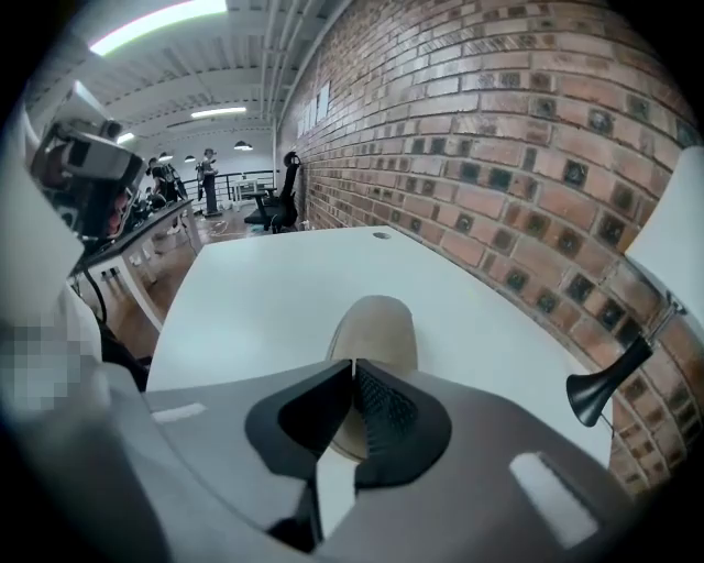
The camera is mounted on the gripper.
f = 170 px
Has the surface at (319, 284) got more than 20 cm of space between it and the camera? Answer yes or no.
Yes
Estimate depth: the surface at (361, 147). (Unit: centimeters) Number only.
62.8
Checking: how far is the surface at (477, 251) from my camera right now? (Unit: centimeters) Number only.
32.5
